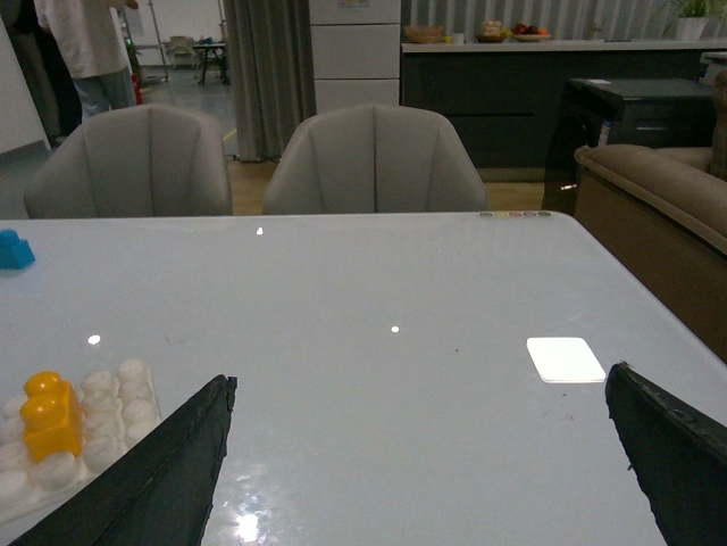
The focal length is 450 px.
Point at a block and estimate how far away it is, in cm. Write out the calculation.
Pixel: (49, 415)
Edge pixels: (45, 373), (55, 453)
Apparent size = sqrt((55 - 45)**2 + (453 - 373)**2) = 81 px
Real size ~ 6.9 cm
Depth = focal length * real size / apparent size = 450 * 6.9 / 81 = 38.3 cm
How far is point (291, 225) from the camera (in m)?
0.87
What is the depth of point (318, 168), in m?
0.95
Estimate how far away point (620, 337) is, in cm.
54.8
